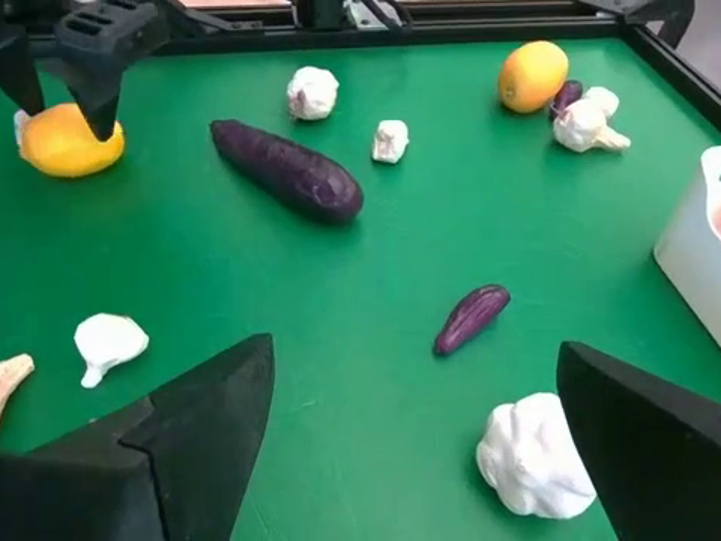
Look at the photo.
I'm curious how wide the yellow fruit at pixel (x=532, y=77) is. (in centimeters) Number only.
6.9

Pick the farther one: the yellow fruit at pixel (x=532, y=77) or the orange-yellow fruit at pixel (x=62, y=149).
yellow fruit

